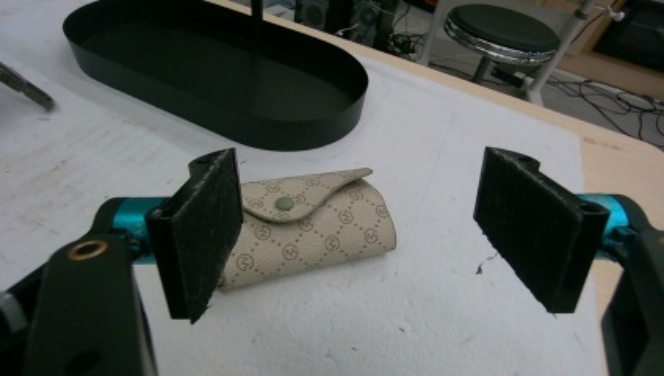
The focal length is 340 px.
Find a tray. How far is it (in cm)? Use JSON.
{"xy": [248, 77], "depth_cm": 33.9}
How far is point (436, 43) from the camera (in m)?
2.092
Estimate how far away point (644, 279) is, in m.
0.063
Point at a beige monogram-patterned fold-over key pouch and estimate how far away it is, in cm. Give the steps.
Location: (317, 224)
Edge pixels: (288, 177), (309, 268)
Size in pixels = √((309 − 288)² + (268 − 177)²) = 93 px
Real size ≈ 5.7 cm
Depth = focal length × real size / size in pixels = 340 × 5.7 / 93 = 20.8 cm
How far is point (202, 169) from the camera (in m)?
0.088
